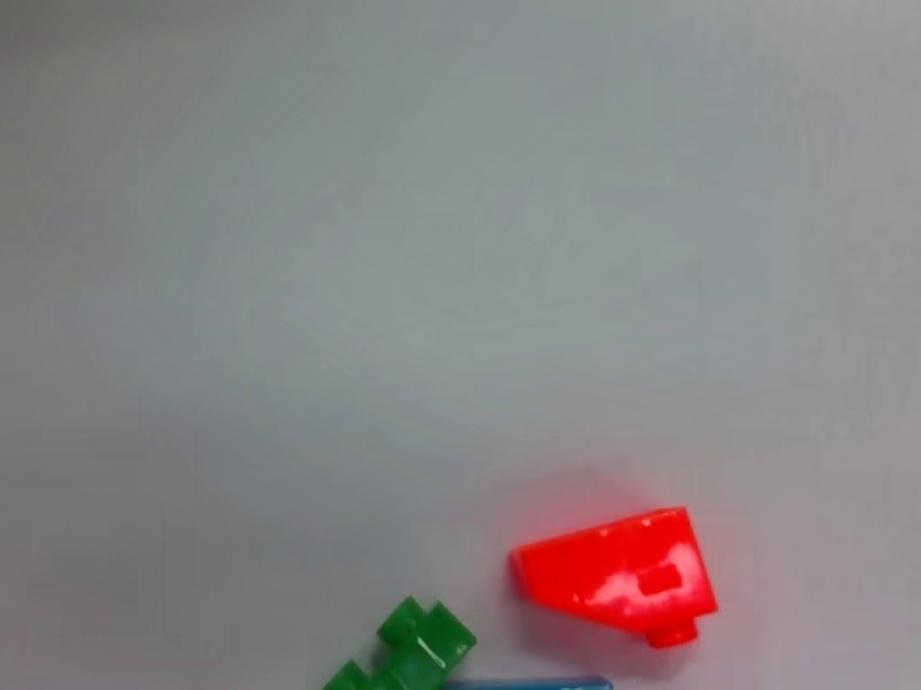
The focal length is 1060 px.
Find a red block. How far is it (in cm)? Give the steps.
Position in the image: (631, 575)
Edge pixels: (555, 607), (703, 567)
Size in the image = √((703 - 555)² + (607 - 567)²) = 153 px
Real size ≈ 2.7 cm
Depth = focal length × real size / size in the image = 1060 × 2.7 / 153 = 18.7 cm
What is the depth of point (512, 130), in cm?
22.5
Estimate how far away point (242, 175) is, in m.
0.225
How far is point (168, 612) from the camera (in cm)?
20.4
